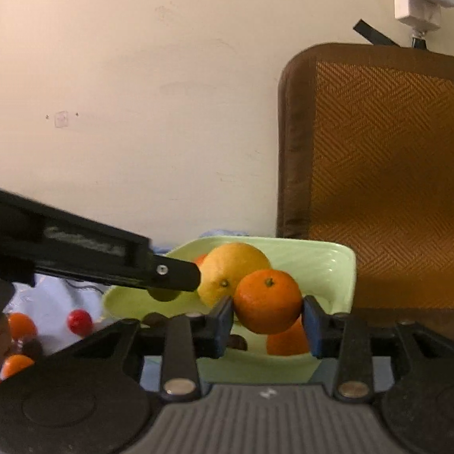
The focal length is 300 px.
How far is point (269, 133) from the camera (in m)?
0.327
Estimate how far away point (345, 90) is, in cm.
27.1
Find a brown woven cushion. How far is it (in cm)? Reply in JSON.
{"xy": [410, 160], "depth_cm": 28.9}
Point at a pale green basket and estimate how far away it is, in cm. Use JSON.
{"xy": [324, 268], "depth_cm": 27.2}
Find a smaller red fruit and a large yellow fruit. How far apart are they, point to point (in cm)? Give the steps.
Smaller red fruit: pixel (79, 320), depth ≈ 21.4 cm
Large yellow fruit: pixel (228, 263), depth ≈ 22.9 cm
Difference in the image plane ≈ 14.6 cm
Depth difference = 22.9 − 21.4 = 1.5 cm
Distance = √(difference in the image plane² + depth difference²) = √(14.6² + 1.5²) = 14.7 cm
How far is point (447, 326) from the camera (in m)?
0.224
